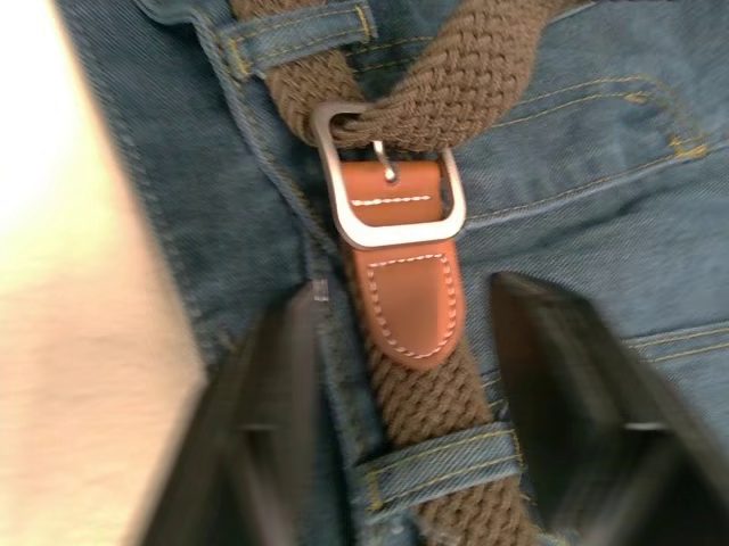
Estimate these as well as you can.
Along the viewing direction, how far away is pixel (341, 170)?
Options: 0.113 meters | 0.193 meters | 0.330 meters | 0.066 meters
0.113 meters
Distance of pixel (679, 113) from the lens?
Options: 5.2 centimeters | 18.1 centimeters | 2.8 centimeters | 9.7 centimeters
18.1 centimeters
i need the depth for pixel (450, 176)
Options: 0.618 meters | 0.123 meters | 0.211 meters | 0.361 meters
0.123 meters
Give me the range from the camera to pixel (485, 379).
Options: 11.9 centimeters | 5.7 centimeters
11.9 centimeters
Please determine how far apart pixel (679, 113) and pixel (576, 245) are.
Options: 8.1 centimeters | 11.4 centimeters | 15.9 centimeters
8.1 centimeters
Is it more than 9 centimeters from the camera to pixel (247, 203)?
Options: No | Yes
Yes
